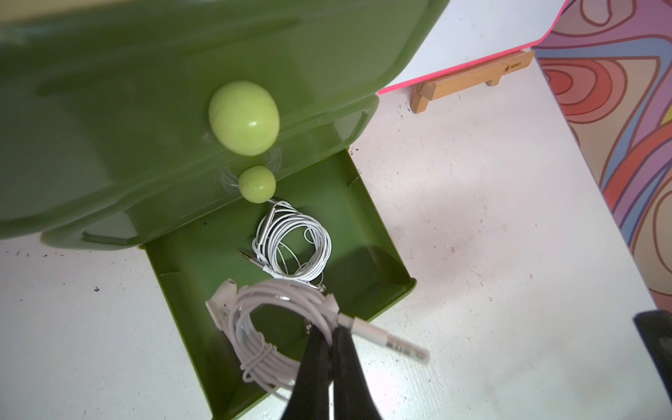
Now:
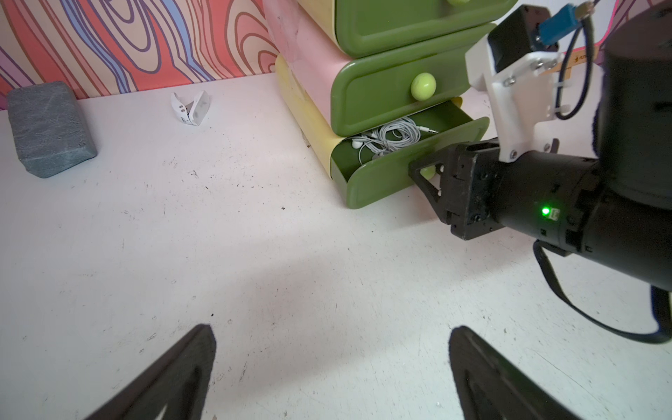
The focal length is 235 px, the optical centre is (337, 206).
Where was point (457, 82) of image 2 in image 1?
[326, 149]
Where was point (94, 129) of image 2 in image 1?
out of view
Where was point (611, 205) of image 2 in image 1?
moved
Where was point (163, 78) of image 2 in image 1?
out of view
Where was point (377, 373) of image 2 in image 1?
out of view
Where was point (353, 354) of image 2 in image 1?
out of view
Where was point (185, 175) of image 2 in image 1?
out of view
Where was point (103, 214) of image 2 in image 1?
out of view
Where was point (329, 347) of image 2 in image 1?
out of view
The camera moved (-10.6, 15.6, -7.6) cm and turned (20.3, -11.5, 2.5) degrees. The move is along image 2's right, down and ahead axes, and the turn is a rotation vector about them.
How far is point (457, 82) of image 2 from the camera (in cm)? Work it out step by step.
Same point in image 1: (326, 149)
Lens distortion: small, but non-square pixels can throw off triangulation
Estimated depth ≈ 26.6 cm
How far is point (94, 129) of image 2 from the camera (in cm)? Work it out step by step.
Same point in image 1: out of view, so can't triangulate
Estimated depth ≈ 35.6 cm
